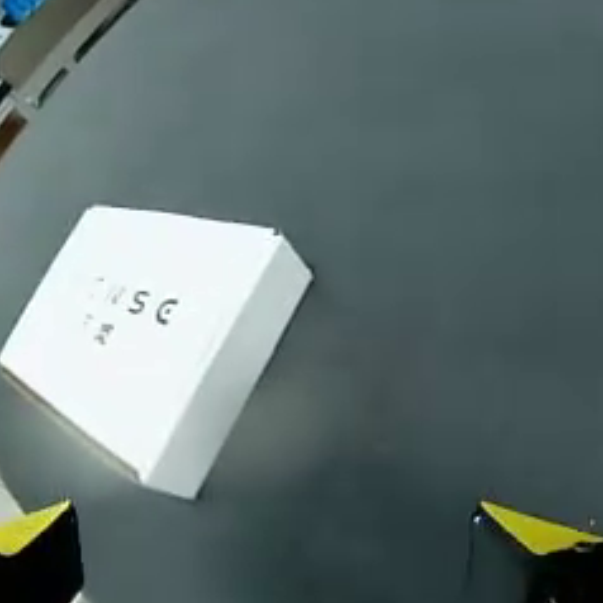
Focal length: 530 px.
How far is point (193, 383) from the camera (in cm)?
24.6
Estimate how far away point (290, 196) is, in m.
0.332
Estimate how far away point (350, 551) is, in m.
0.209
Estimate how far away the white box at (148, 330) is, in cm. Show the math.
Physical size ≈ 13.3 cm
Opposite edges: (89, 440), (207, 222)
Apparent size = √((207 - 89)² + (440 - 222)²) = 248 px
Distance = focal length × physical size / apparent size = 530 × 13.3 / 248 = 28.4 cm
